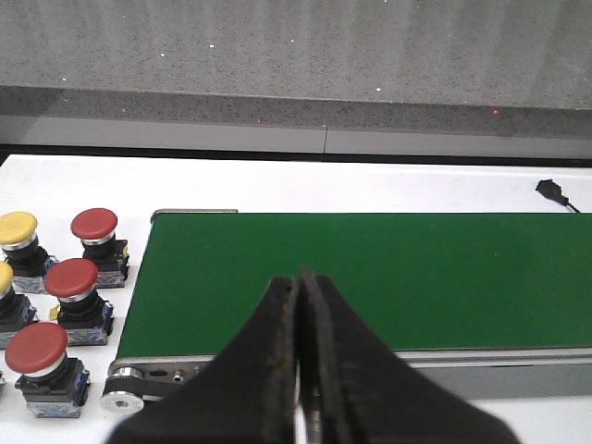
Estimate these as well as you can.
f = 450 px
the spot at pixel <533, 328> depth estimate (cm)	35
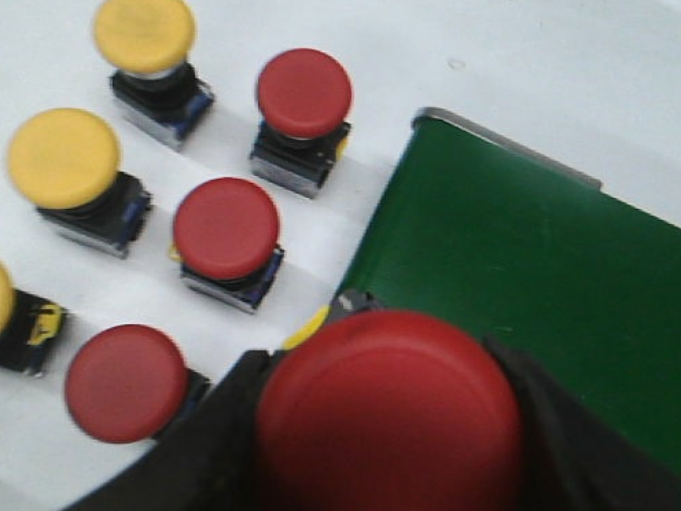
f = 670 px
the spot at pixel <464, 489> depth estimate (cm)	9
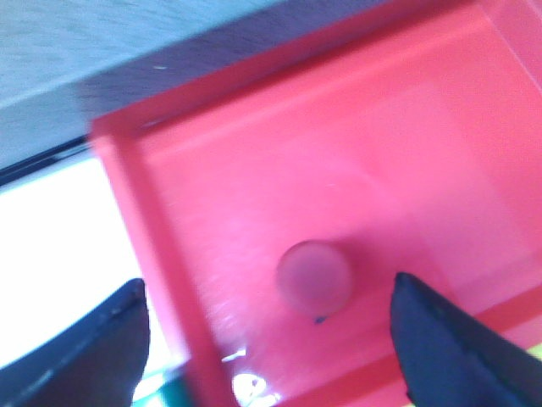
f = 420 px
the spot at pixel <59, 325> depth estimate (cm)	28
